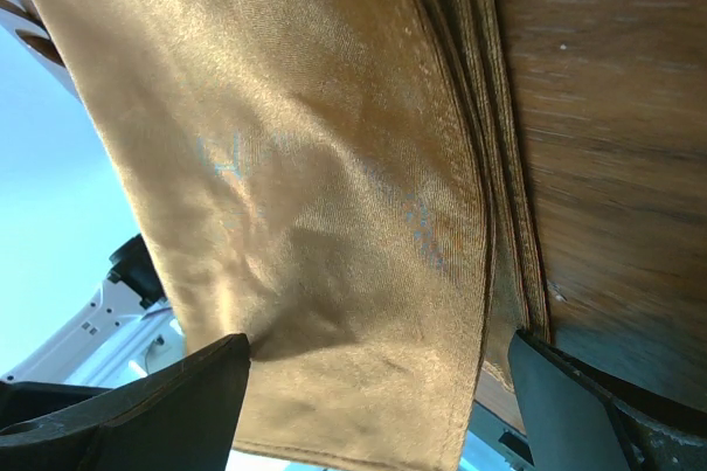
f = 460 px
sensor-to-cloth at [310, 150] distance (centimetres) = 10.9
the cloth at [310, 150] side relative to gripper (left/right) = left
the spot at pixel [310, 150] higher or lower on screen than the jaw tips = higher
